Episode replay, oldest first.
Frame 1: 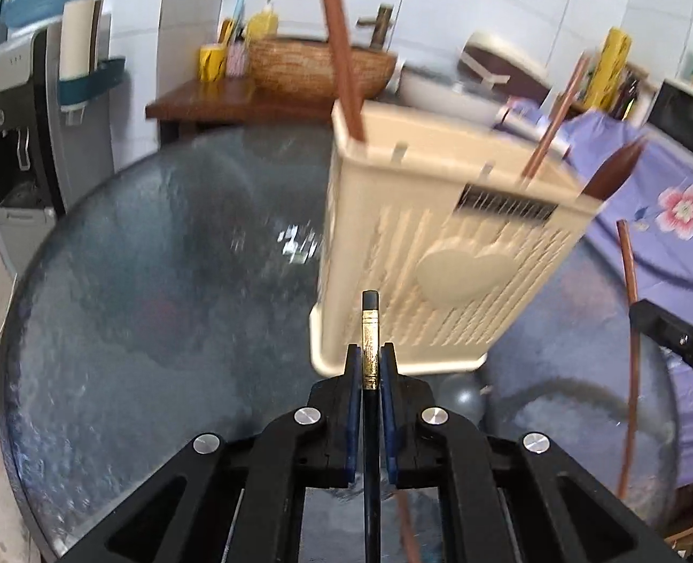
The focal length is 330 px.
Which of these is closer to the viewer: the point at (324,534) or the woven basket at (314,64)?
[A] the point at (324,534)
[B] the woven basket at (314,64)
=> [A] the point at (324,534)
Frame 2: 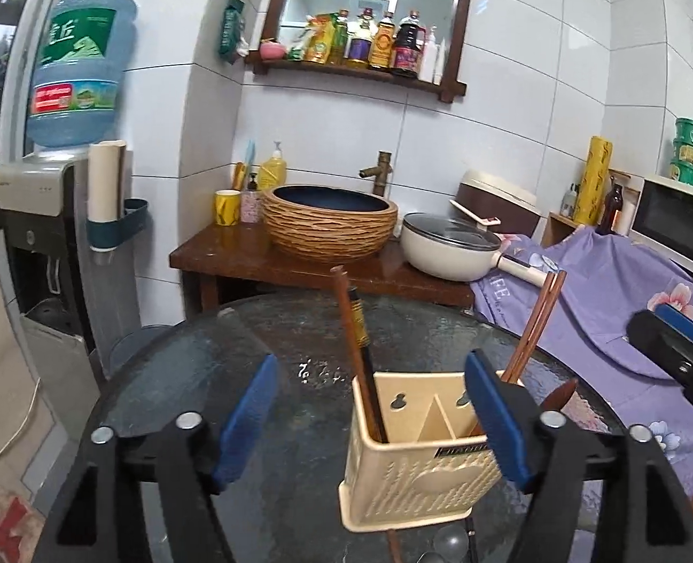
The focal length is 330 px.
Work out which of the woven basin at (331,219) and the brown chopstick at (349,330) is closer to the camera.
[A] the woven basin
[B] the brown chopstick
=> [B] the brown chopstick
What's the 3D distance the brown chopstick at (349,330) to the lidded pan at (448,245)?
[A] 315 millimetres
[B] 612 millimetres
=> [B] 612 millimetres
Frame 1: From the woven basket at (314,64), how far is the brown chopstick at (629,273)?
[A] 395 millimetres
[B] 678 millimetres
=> [B] 678 millimetres
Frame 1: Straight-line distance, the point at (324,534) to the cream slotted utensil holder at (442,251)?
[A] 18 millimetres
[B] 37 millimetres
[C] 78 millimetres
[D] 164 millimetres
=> [D] 164 millimetres
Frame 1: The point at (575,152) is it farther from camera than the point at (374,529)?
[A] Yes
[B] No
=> [A] Yes
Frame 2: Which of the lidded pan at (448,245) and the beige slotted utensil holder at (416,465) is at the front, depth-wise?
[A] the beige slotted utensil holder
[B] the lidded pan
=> [A] the beige slotted utensil holder
